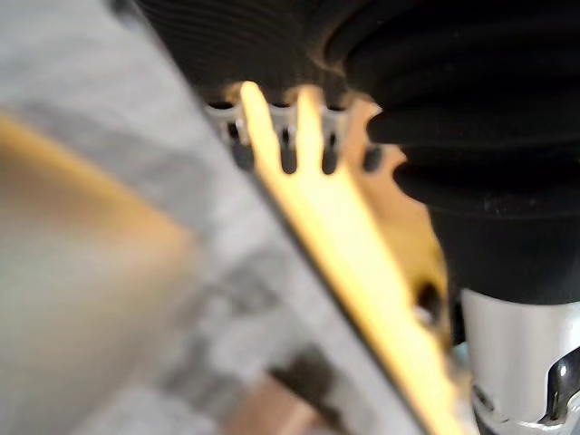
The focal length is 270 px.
The surface at (x=147, y=163) lies at a distance from the surface at (x=507, y=391) of about 60.6 centimeters.
The surface at (x=318, y=238) lies at a distance from the surface at (x=536, y=378) of about 46.1 centimeters.
The surface at (x=294, y=33) lies at a distance from the surface at (x=255, y=286) of about 64.3 centimeters.
The distance from the camera to the surface at (x=122, y=154) comes out to 51.6 centimeters.
Relative to the camera, the surface at (x=536, y=378) sits at a depth of 12.0 centimeters.
Comparing the surface at (x=318, y=238) with the surface at (x=294, y=33), the nearer to the camera is the surface at (x=294, y=33).
Out of the surface at (x=255, y=286) and the surface at (x=507, y=391), the one further from the camera is the surface at (x=255, y=286).
The z-distance from the camera to the surface at (x=147, y=163) is 53.9 centimeters.
